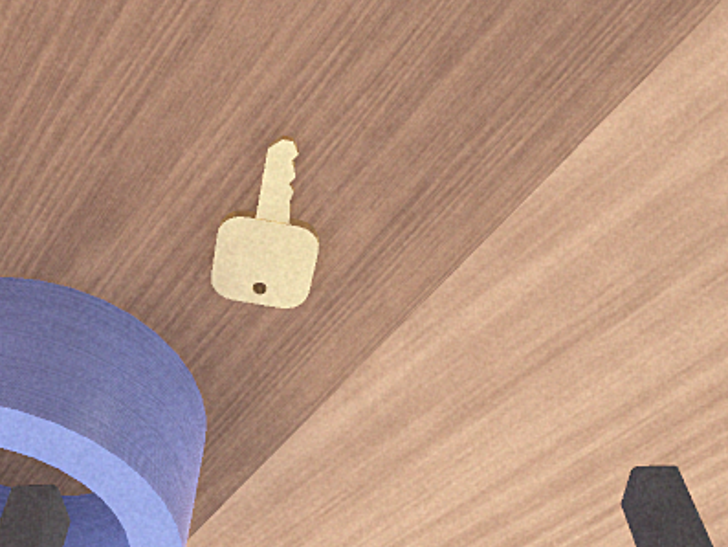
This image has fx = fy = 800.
* **spatial distance the spot at pixel (507, 184) to the key near (266, 241) (cm):** 6
* **shallower of the spot at pixel (35, 377) and the spot at pixel (433, 340):** spot at pixel (35, 377)
* **d(the spot at pixel (4, 235), the spot at pixel (433, 340)) (cm):** 12
